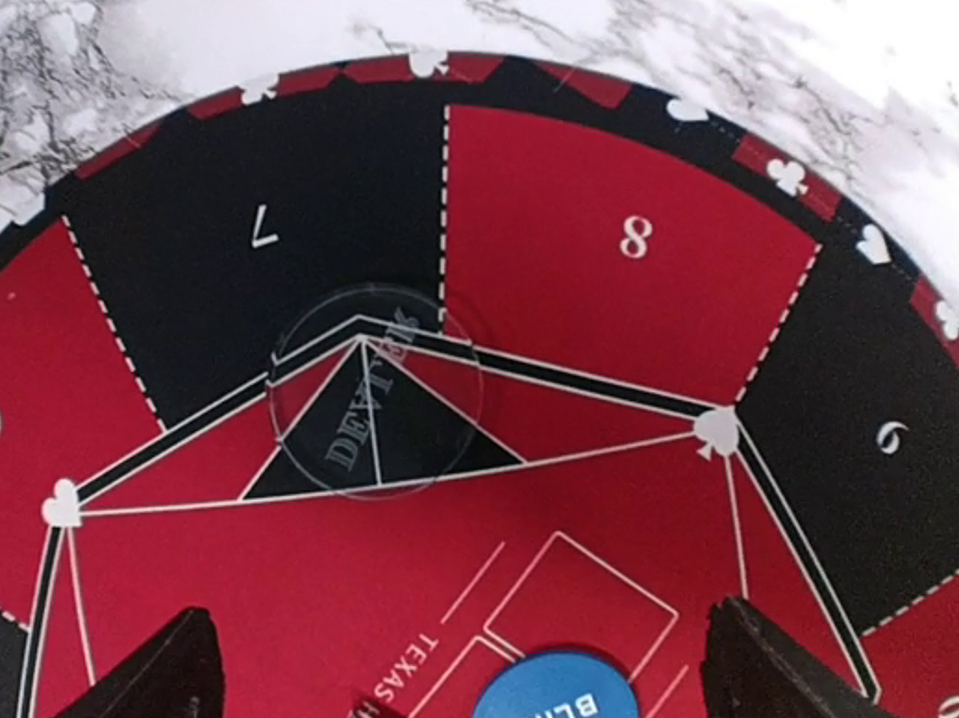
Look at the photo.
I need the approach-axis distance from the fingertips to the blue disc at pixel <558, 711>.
3.1 cm
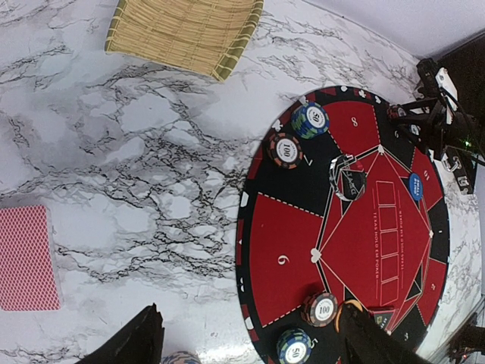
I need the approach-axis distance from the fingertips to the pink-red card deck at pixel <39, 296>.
3.7 cm
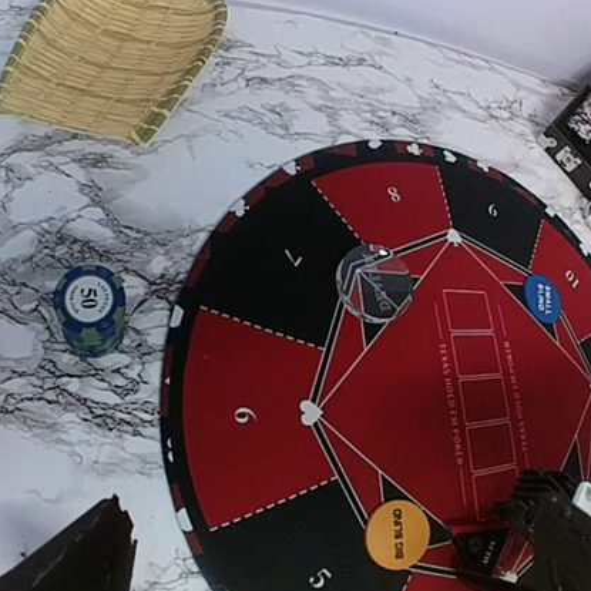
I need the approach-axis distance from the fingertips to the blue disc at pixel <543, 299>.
31.3 cm
